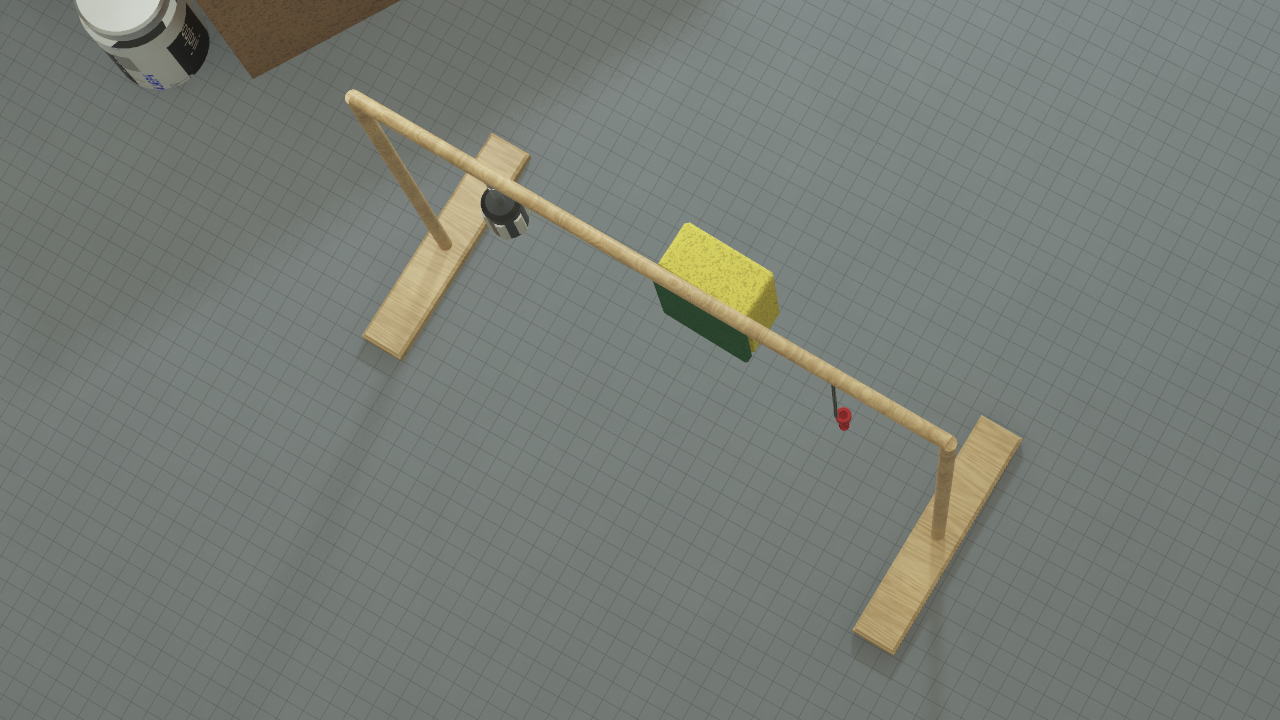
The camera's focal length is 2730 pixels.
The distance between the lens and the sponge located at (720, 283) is 1.45 metres.
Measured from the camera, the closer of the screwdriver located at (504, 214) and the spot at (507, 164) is the screwdriver located at (504, 214).
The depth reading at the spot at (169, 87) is 1.83 metres.
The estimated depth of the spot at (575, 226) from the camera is 1.45 metres.
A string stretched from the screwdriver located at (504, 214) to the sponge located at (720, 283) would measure 0.15 metres.
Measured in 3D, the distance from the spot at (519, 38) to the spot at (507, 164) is 0.09 metres.
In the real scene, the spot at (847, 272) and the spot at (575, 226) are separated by 0.37 metres, point to point.
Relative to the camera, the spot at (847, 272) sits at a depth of 1.77 metres.
